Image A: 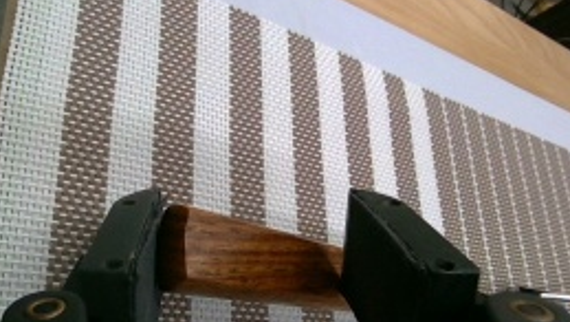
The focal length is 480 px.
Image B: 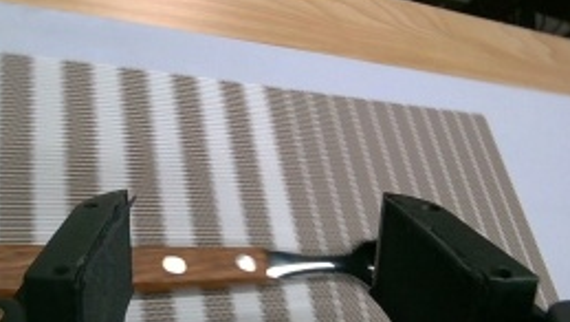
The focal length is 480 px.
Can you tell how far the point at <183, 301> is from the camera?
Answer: The estimated depth of the point at <183, 301> from the camera is 16.1 cm.
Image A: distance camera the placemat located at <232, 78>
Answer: The estimated depth of the placemat located at <232, 78> from the camera is 14.4 cm.
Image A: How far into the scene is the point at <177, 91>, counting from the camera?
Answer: Seen from the camera, the point at <177, 91> lies at a depth of 13.0 cm.
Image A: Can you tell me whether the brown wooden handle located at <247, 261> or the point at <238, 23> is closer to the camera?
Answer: Of the brown wooden handle located at <247, 261> and the point at <238, 23>, nearest the camera position is the brown wooden handle located at <247, 261>.
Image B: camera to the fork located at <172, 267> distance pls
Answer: The picture puts the fork located at <172, 267> at a depth of 16.1 cm.
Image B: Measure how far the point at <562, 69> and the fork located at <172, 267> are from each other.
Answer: The estimated distance from the fork located at <172, 267> to the point at <562, 69> is 40.0 cm.
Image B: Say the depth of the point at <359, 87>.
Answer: The point at <359, 87> is at a depth of 26.4 cm.
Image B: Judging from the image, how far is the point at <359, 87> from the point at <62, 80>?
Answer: In the real scene, the point at <359, 87> and the point at <62, 80> are separated by 15.1 cm, point to point.
